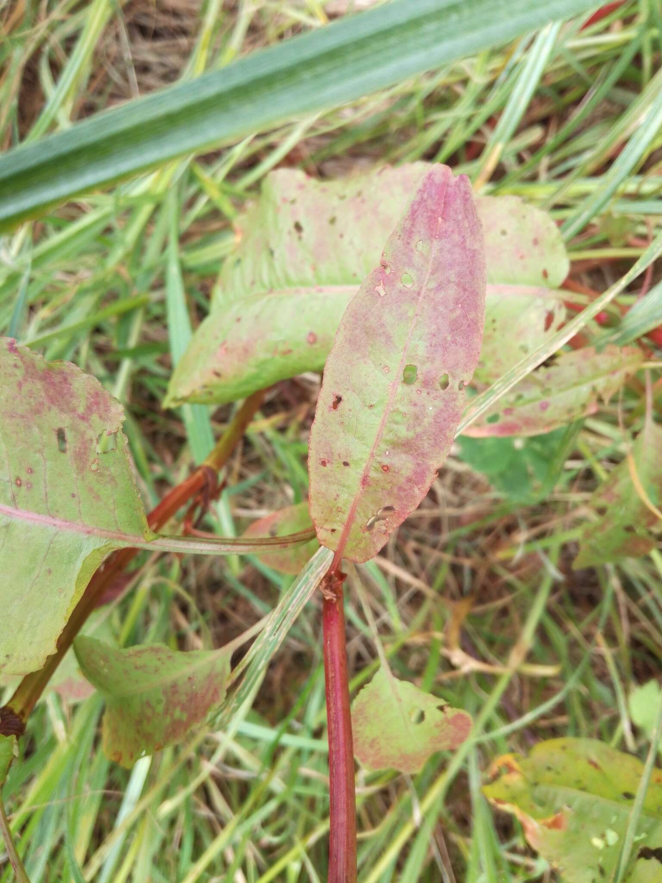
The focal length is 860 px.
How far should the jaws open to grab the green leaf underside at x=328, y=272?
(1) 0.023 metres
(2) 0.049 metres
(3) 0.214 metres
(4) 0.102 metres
2
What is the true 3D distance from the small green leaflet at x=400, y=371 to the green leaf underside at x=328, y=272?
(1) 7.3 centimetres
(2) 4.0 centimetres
1
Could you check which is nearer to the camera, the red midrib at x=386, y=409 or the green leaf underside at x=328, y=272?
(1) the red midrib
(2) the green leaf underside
1
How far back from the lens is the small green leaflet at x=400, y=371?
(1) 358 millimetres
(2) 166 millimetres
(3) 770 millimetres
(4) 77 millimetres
2
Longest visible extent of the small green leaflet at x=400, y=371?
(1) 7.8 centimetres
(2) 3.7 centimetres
1
